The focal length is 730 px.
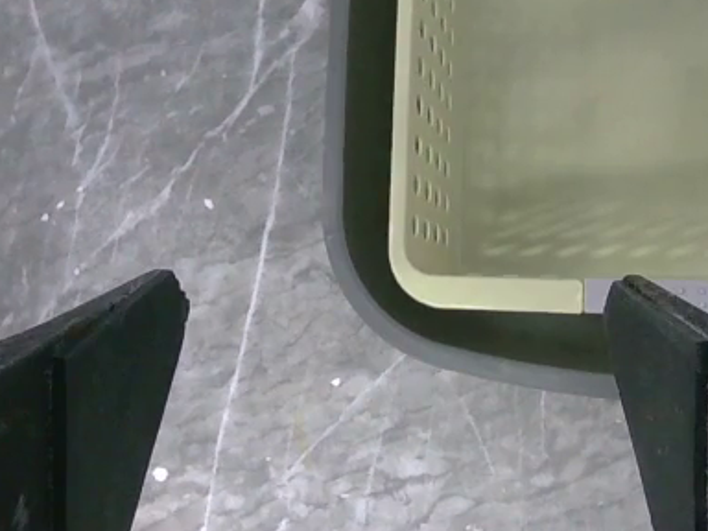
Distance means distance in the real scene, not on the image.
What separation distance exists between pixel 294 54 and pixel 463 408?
0.189 m

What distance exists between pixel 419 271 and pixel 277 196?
0.128 metres

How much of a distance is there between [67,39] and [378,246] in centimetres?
22.9

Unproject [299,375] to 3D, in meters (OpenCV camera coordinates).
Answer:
(-0.025, 0.050, 0.347)

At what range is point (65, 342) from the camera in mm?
107

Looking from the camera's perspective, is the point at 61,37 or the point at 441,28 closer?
the point at 441,28

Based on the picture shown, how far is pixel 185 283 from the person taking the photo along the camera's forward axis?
1.204 ft

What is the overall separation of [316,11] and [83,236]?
6.52 inches

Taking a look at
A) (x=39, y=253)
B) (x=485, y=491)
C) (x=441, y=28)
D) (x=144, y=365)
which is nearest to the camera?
(x=144, y=365)

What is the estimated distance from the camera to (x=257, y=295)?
35.6 centimetres

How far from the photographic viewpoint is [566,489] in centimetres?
31.0

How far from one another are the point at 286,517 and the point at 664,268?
20.3 cm

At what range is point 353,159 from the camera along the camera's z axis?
28.6cm

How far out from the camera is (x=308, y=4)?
358mm

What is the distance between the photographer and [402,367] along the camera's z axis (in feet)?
1.093

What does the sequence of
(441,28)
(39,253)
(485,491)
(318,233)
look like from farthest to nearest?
(39,253) > (318,233) > (485,491) > (441,28)

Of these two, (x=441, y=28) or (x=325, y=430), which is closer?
(x=441, y=28)

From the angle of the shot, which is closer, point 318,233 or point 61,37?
point 318,233

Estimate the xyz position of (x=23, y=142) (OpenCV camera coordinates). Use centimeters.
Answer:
(-17.7, -6.6, 40.0)

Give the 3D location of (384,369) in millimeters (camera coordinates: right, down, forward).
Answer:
(14, 47, 336)

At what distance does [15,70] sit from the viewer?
1.329 ft

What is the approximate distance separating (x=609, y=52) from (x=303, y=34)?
5.88 inches

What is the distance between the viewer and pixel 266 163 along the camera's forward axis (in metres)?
0.359
